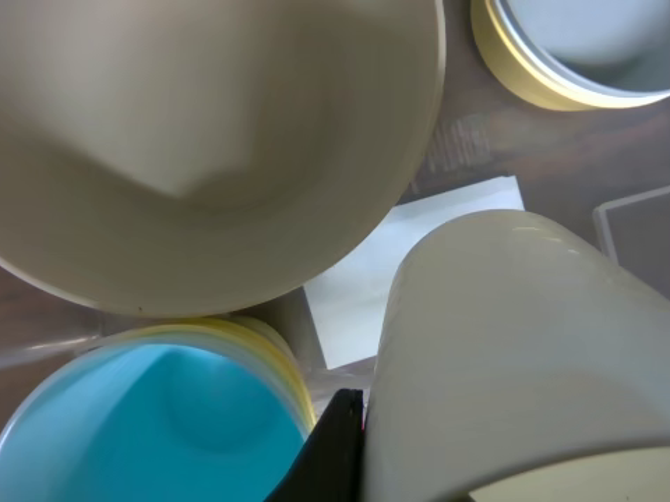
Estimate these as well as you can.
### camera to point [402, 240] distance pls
The camera is 23.4 centimetres from point [402, 240].

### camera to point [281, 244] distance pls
The camera is 16.8 centimetres from point [281, 244].

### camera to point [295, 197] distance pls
The camera is 20.0 centimetres from point [295, 197].

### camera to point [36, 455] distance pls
The camera is 12.6 centimetres from point [36, 455].

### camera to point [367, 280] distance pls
The camera is 23.3 centimetres from point [367, 280].

